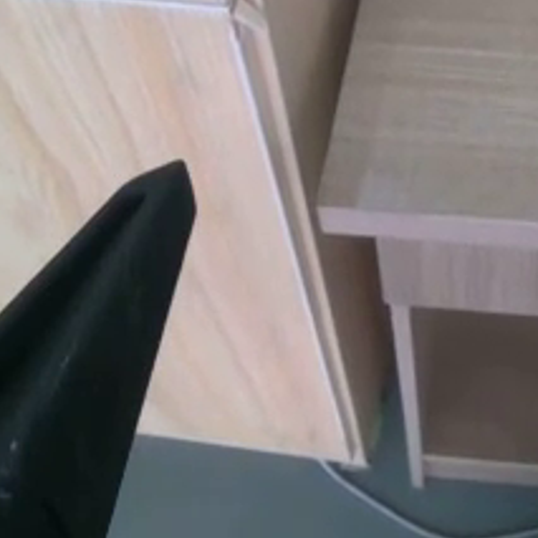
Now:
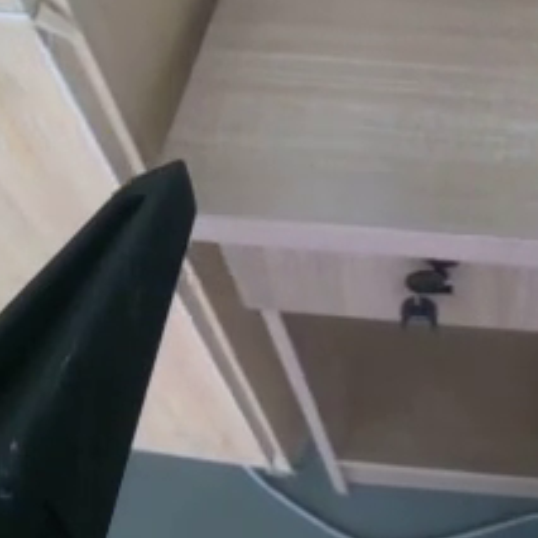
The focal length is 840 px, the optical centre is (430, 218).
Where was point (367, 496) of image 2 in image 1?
[444, 490]
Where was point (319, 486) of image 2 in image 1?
[396, 480]
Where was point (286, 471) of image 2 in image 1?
[361, 465]
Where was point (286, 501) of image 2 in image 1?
[361, 495]
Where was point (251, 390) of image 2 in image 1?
[349, 385]
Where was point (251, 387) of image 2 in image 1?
[349, 382]
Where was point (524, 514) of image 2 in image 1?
out of view
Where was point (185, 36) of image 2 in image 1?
[331, 30]
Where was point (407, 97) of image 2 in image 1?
out of view
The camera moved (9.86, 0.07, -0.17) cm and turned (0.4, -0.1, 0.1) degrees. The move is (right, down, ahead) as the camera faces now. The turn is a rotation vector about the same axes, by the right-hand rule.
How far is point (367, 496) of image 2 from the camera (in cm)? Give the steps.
In image 1: (444, 490)
Lens distortion: small
With the camera's turn undone = (444, 490) rotated by (-0.4, 0.1, -0.1) degrees = (446, 496)
Disparity in x = 446 - 367 = 79 px
Pixels from centre = 446 - 430 = 16 px
Depth = (focal length * move right - pixels from centre * move ahead) / disparity = (840 * 9.86 - 16 * (-0.17)) / 79 = (8282.4 - (-2.72)) / 79 = 8285.12 / 79 = 104.9 cm
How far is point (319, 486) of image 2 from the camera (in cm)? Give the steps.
In image 1: (396, 480)
Lens distortion: small
With the camera's turn undone = (396, 480) rotated by (-0.4, 0.1, -0.1) degrees = (398, 486)
Disparity in x = 398 - 319 = 79 px
Pixels from centre = 398 - 430 = -32 px
Depth = (focal length * move right - pixels from centre * move ahead) / disparity = (840 * 9.86 - (-32) * (-0.17)) / 79 = (8282.4 - 5.44) / 79 = 8276.96 / 79 = 104.8 cm
